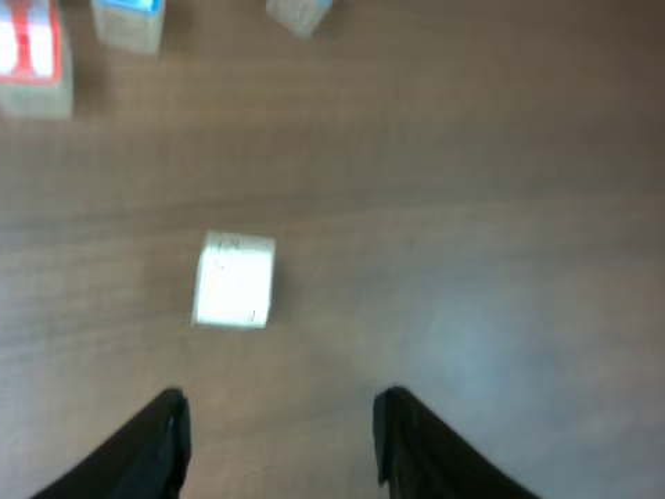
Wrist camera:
If you number the objects in this photo along a horizontal line so that the plain pale cube @ (236,279) gets a larger number than the red-lettered cube @ (21,56), do you start counting from the right or left?
left
Suppose each object is pasted where the other one was. Is the plain pale cube @ (236,279) now to the right or left of the red-lettered cube @ (21,56)?
left
